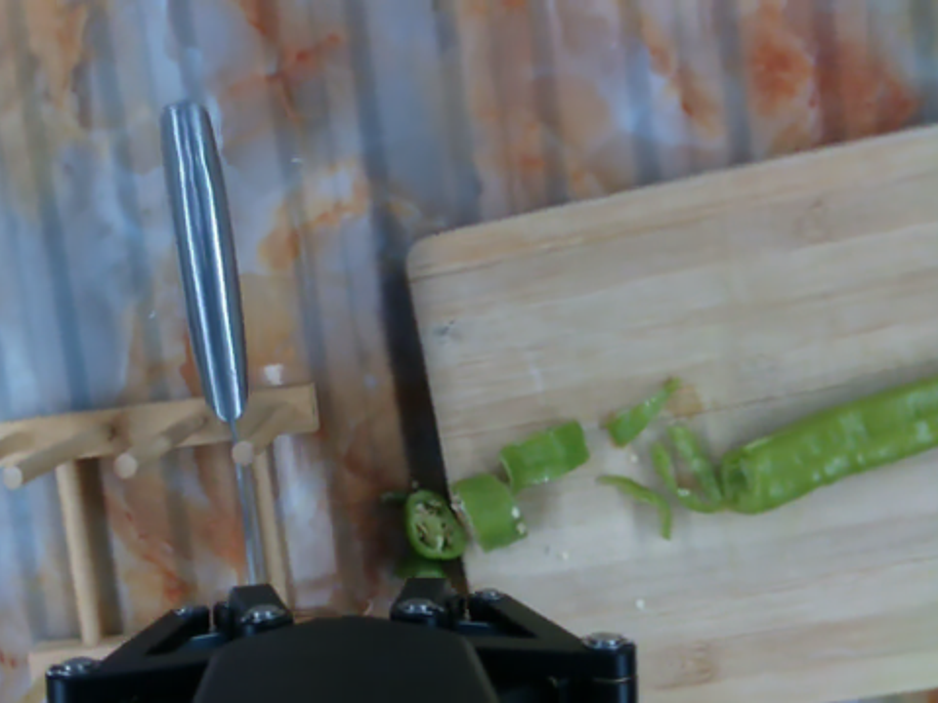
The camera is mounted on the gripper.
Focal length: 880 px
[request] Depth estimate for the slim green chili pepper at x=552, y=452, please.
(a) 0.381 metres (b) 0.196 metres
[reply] a
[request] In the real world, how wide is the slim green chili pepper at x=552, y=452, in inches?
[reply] 0.8 inches
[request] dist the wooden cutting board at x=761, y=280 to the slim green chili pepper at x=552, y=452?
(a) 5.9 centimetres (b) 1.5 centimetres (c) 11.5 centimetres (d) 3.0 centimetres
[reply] c
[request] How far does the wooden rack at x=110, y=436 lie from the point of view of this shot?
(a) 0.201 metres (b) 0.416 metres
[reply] b
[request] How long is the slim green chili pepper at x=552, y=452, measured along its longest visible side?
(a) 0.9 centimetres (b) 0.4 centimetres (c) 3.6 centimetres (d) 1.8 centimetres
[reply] c
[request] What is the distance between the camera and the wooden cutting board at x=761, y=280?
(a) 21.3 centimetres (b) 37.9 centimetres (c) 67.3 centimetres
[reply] b
